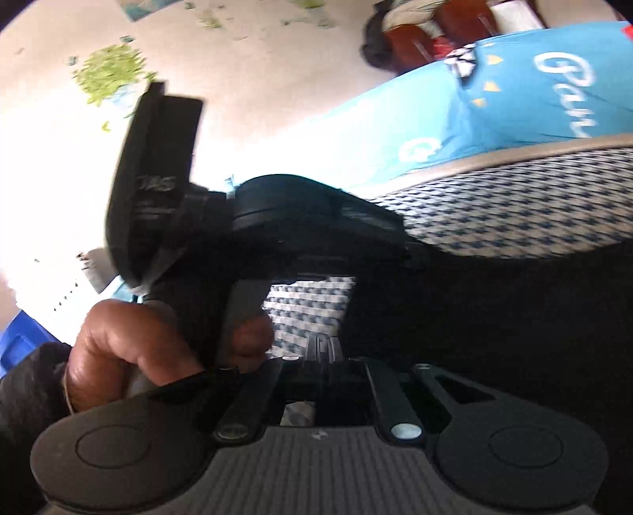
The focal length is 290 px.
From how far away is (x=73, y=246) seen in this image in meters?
0.837

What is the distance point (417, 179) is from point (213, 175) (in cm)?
93.1

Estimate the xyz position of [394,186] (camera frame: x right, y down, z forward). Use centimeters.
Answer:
(13.2, -15.5, 48.9)

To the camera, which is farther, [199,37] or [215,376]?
[199,37]

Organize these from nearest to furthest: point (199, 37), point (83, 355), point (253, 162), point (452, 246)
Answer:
point (83, 355) → point (452, 246) → point (253, 162) → point (199, 37)

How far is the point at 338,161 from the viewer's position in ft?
1.873

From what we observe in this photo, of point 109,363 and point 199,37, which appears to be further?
point 199,37

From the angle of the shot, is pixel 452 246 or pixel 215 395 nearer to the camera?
pixel 215 395

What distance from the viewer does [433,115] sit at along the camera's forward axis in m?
0.395

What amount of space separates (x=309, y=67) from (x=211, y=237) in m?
1.593

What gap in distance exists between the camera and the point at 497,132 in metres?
0.338

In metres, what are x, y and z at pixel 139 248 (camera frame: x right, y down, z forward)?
(-0.073, -0.011, 0.105)

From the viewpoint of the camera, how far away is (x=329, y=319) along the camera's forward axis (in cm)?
33.1

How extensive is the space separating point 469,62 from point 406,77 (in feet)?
0.397

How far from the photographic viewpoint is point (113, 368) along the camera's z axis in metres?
0.108

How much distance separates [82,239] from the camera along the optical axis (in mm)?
854

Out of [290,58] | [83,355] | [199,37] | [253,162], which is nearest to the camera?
[83,355]

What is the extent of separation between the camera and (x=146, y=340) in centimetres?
10.4

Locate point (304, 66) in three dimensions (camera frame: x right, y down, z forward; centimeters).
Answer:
(-7.6, -108.8, 126.1)

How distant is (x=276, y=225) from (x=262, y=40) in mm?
1568

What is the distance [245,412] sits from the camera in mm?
63

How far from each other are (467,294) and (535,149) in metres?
0.270

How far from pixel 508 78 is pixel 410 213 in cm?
26.3
